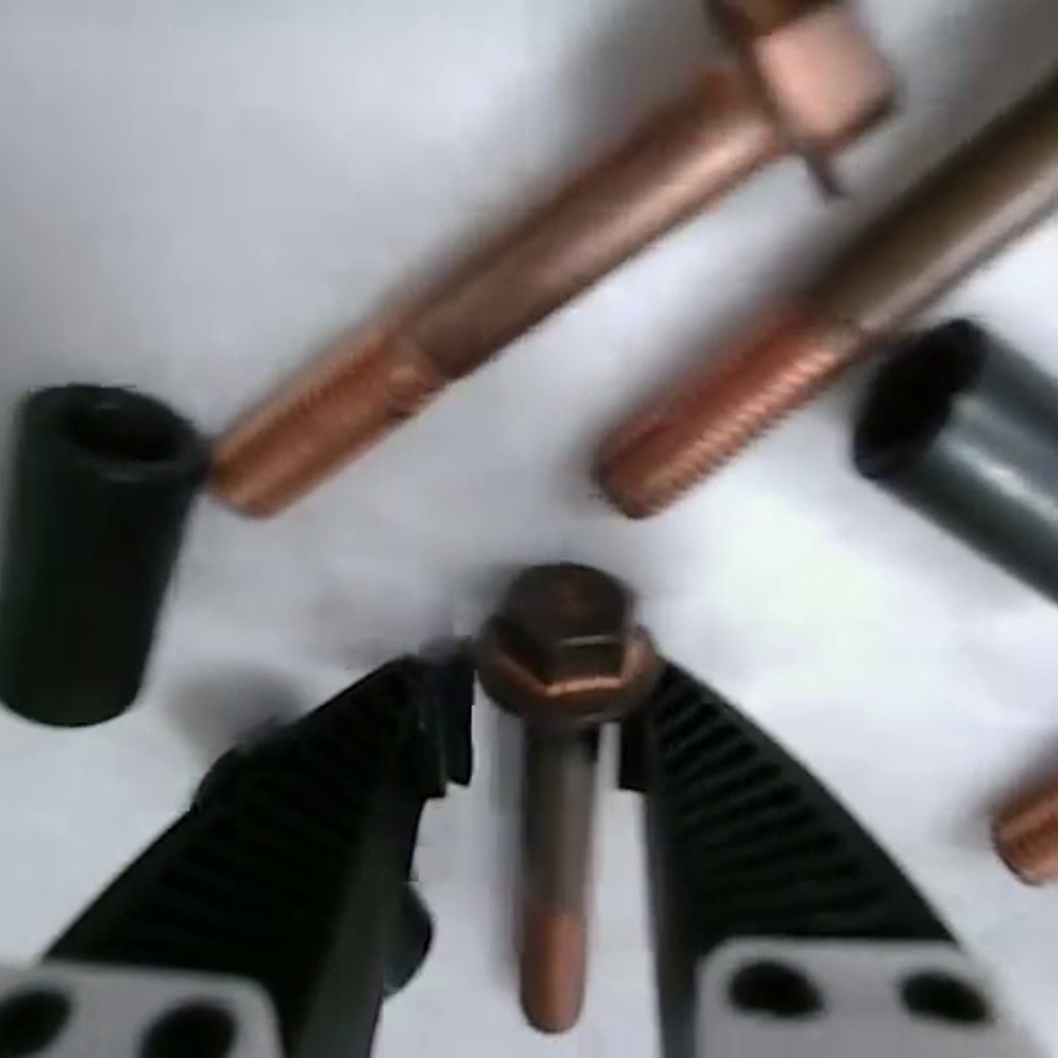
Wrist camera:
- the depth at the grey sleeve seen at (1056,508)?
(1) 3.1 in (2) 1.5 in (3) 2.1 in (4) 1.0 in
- 1
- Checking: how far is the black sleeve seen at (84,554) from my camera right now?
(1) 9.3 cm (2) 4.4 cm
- 1
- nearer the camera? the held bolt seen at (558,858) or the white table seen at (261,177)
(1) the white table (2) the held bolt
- 1
